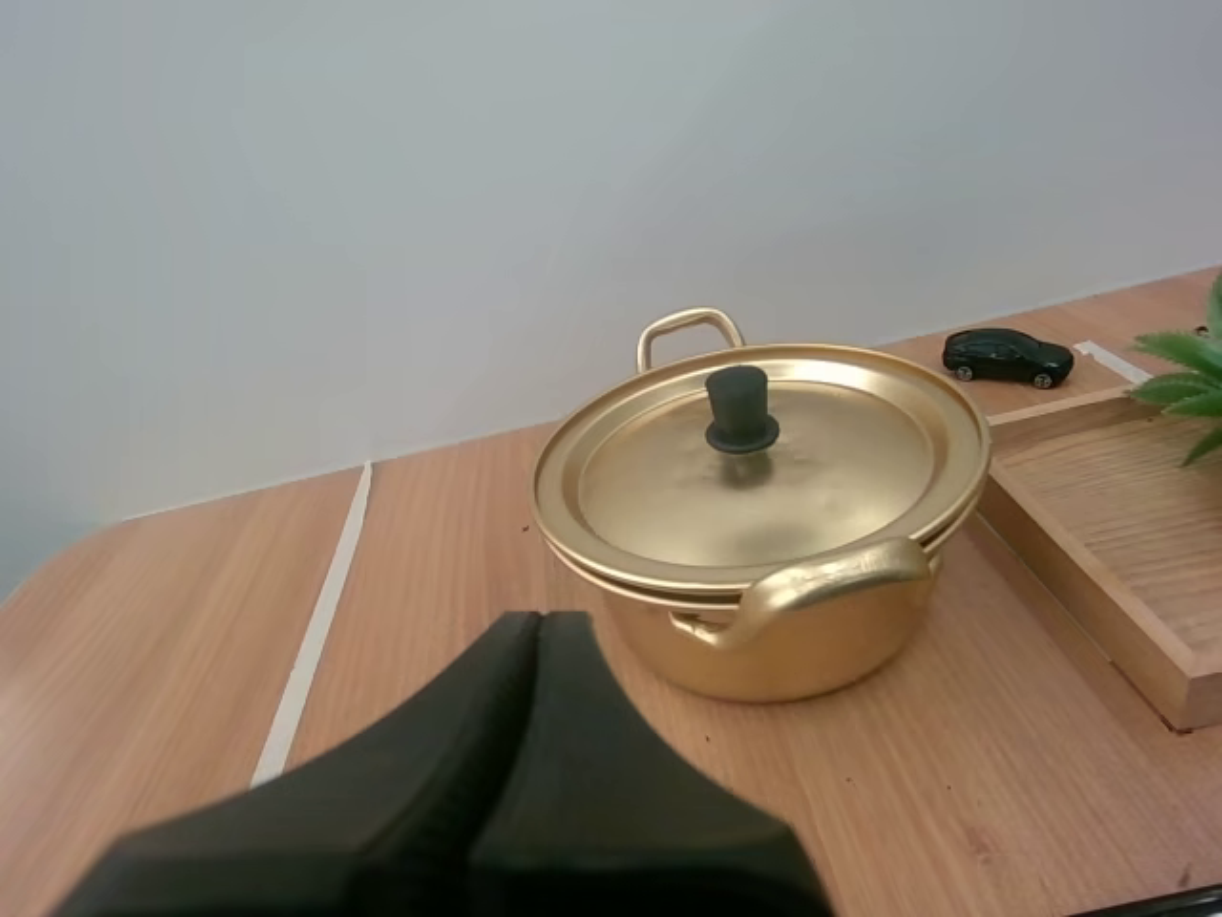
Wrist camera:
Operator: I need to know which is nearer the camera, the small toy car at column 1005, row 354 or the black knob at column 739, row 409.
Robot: The black knob.
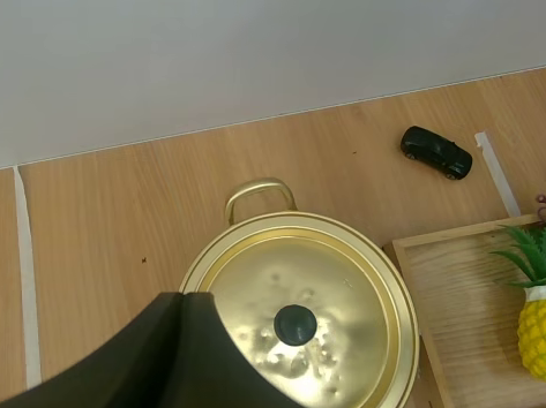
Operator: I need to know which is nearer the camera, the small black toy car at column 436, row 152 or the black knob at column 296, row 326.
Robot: The black knob.
